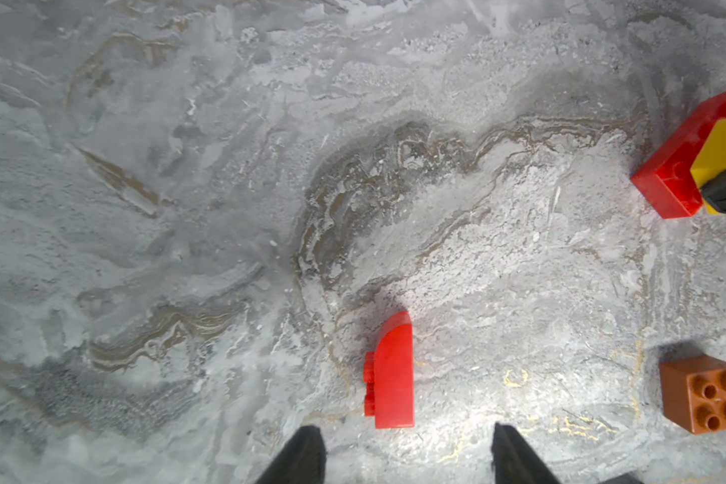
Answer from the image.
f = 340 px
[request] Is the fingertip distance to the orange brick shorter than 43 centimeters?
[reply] Yep
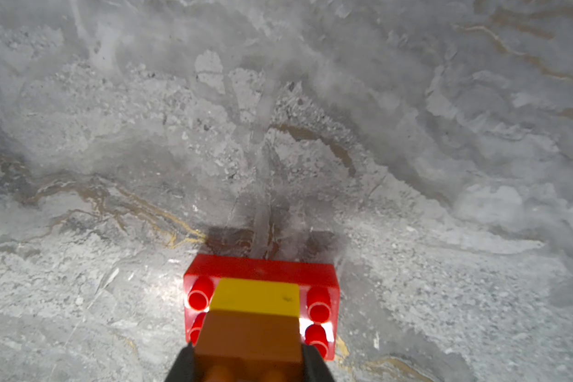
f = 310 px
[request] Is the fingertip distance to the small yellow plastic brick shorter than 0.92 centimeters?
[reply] Nope
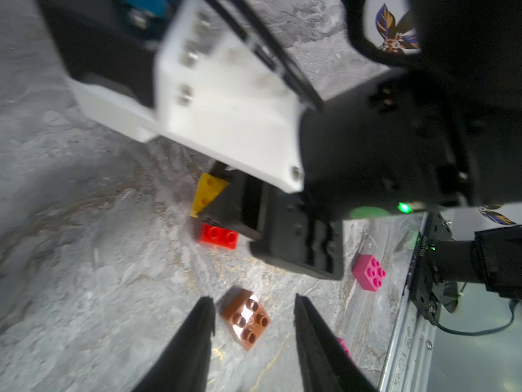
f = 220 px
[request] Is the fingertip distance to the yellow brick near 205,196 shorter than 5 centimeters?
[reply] Nope
